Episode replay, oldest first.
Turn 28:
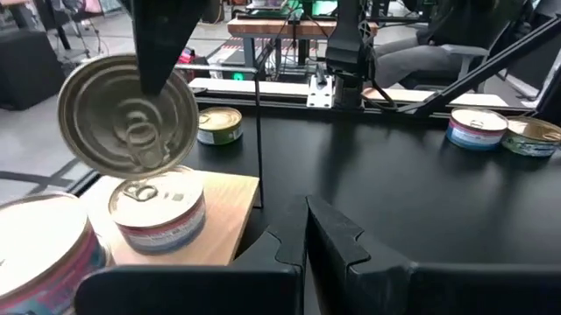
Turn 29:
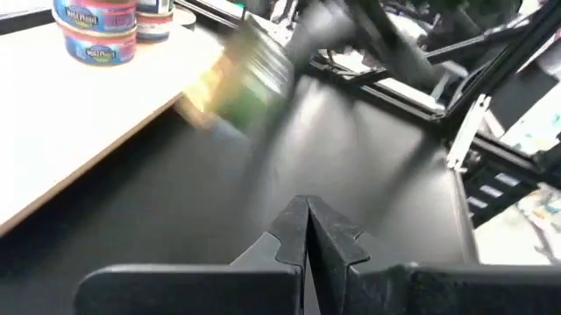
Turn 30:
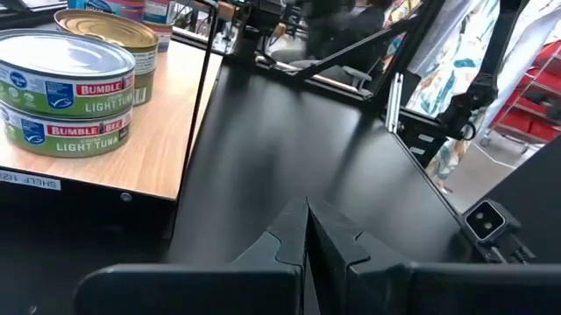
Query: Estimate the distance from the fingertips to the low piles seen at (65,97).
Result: About 17.7 cm straight-line.
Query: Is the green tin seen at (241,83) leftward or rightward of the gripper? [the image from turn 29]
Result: Going by the photo, left.
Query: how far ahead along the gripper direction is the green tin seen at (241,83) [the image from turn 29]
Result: Estimated 8.6 cm.
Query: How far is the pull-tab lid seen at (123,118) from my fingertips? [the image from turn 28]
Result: Around 17.5 cm, I'd say.
